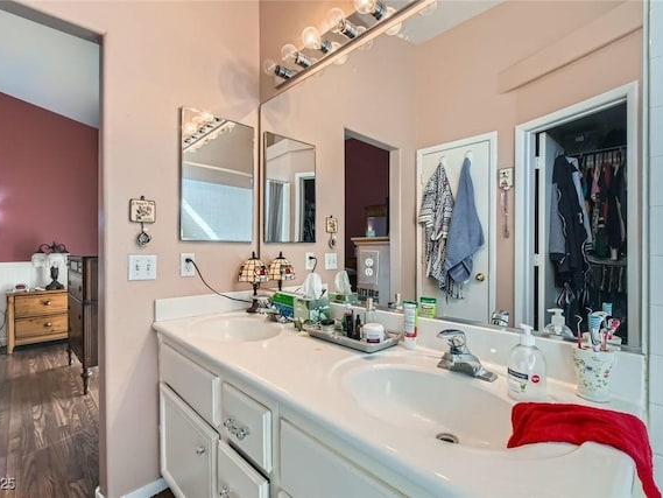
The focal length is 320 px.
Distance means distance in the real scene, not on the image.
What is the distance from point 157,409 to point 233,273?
71 centimetres

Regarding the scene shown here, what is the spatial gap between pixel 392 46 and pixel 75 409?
2.96 m

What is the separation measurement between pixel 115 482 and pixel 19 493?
539 millimetres

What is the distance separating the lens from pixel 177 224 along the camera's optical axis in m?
1.50

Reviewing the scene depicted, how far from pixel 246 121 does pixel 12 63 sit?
308cm

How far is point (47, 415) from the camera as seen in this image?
6.97ft

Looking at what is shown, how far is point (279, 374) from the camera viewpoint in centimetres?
84

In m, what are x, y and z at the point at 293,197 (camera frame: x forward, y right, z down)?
(1.75, -0.21, -0.28)

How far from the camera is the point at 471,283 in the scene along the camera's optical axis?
104 cm

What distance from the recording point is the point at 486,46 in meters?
1.01

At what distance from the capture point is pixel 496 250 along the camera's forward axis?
995 mm

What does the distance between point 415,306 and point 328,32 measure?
125 centimetres

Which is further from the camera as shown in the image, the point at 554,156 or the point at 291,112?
the point at 291,112

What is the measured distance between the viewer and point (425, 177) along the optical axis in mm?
1137

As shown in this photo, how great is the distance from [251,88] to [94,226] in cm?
391

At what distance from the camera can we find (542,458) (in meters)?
0.51

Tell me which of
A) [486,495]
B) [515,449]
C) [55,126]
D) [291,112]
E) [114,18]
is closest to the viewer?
[486,495]

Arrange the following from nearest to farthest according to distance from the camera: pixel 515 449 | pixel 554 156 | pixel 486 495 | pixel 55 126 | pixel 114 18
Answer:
pixel 486 495 → pixel 515 449 → pixel 554 156 → pixel 114 18 → pixel 55 126

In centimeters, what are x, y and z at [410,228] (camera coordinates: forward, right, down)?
(119, 29, -8)

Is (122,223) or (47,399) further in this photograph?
(47,399)

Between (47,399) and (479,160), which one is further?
(47,399)

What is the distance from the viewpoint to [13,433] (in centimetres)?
191

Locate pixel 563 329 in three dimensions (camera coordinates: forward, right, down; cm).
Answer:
(86, 60, 21)
